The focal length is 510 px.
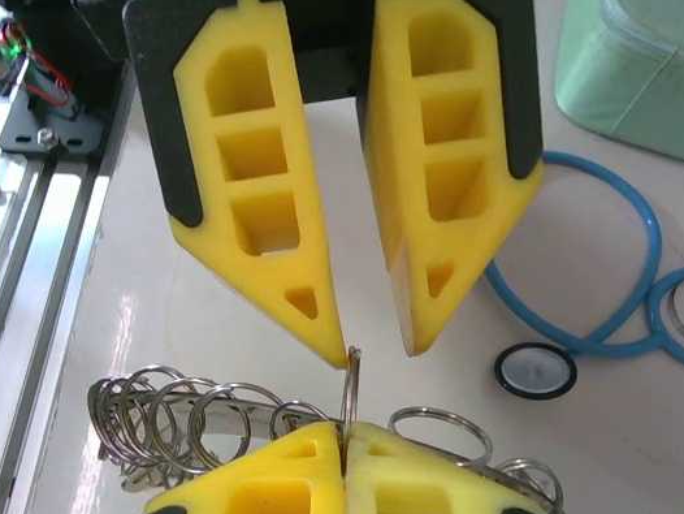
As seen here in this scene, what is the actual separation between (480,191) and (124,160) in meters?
0.33

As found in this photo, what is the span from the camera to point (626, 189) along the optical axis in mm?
386

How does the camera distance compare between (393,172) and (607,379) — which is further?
(607,379)

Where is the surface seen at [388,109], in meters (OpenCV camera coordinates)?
(0.008, -0.025, 0.089)

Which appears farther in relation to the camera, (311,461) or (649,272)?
(649,272)

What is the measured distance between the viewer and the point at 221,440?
0.902ft

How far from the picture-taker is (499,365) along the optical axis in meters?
0.31

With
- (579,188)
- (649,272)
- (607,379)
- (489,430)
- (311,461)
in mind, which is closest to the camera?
(311,461)

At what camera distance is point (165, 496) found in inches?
2.59

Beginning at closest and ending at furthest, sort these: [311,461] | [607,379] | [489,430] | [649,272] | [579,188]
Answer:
[311,461] → [489,430] → [607,379] → [649,272] → [579,188]

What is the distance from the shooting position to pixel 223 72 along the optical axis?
0.292 feet

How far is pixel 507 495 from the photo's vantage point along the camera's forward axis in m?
0.07

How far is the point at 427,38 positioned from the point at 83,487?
0.28 metres

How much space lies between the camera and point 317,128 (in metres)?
0.39

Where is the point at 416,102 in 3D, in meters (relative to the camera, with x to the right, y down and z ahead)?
(0.013, -0.026, 0.087)

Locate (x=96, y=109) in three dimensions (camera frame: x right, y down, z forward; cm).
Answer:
(-17.9, -10.8, 37.2)

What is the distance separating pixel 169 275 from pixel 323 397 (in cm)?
12.5

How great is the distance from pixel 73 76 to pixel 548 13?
0.42 meters

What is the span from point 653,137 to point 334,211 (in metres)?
0.26

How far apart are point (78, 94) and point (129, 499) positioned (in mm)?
283

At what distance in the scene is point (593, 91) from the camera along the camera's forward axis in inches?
15.48

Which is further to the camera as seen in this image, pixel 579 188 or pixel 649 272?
pixel 579 188

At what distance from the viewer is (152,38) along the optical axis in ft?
0.28
